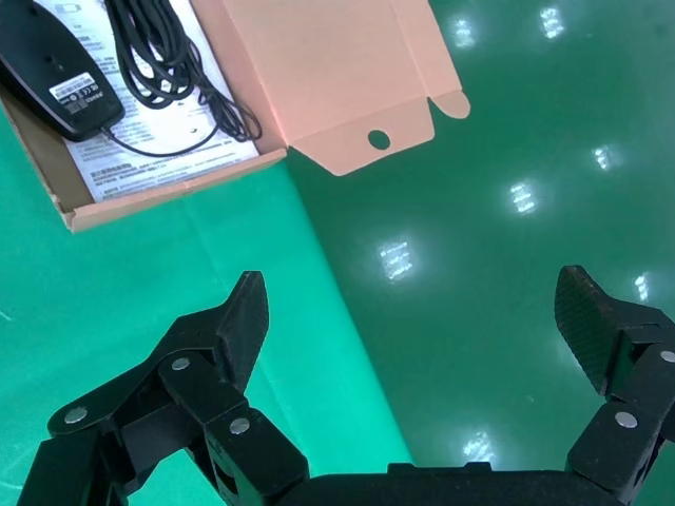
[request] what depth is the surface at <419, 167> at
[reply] ~0.558 m
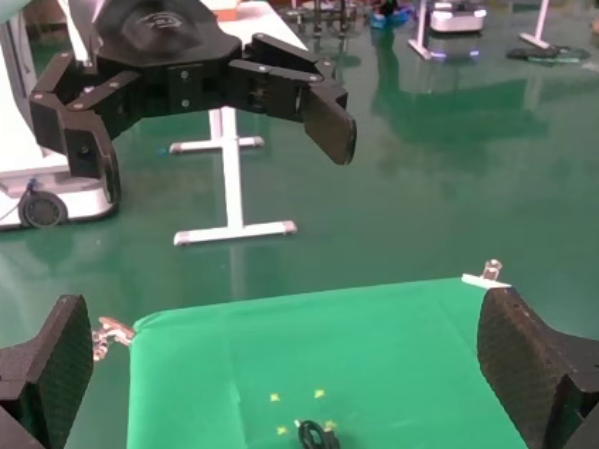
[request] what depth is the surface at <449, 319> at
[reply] ~0.945 m
